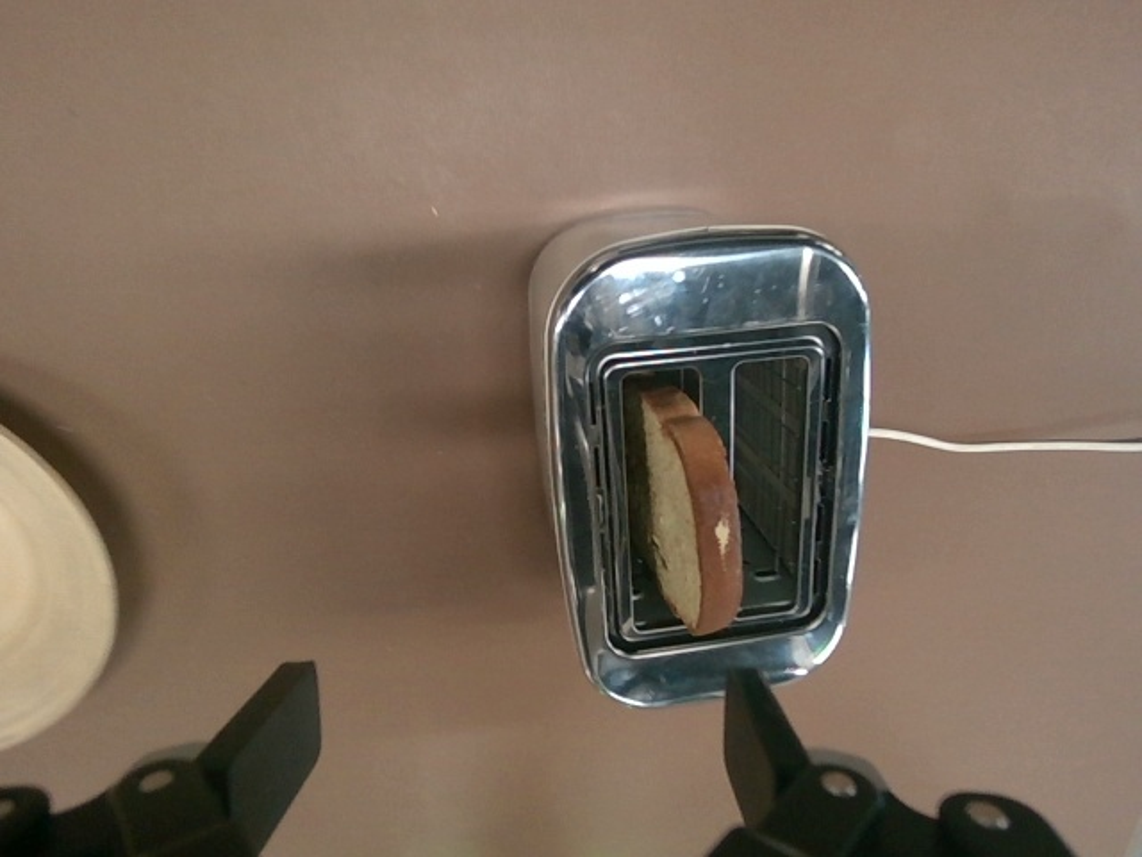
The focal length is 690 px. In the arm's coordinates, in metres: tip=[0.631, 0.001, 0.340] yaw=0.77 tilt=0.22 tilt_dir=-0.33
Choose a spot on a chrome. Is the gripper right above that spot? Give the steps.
Chrome: pixel (728, 290)
Where the gripper would land: (505, 367)
Gap right in the image ~ 0.098 m
Gap up in the image ~ 0.072 m
Image right, in the arm's axes = (cos(yaw), sin(yaw)) = (cos(0.77), sin(0.77)) = (0.718, 0.696)
Image up, in the arm's axes = (-sin(yaw), cos(yaw)) = (-0.696, 0.718)
Move = gap right * image right + gap up * image up = 0.098 * (0.718, 0.696) + 0.072 * (-0.696, 0.718) = (0.020, 0.120) m
Target = tip + move = (0.631, 0.001) + (0.020, 0.120) = (0.651, 0.121) m
Distance to move = sqrt(0.020**2 + 0.120**2) = 0.122 m
Lined up (within 0.02 m)? 0.122 >= 0.02, so no
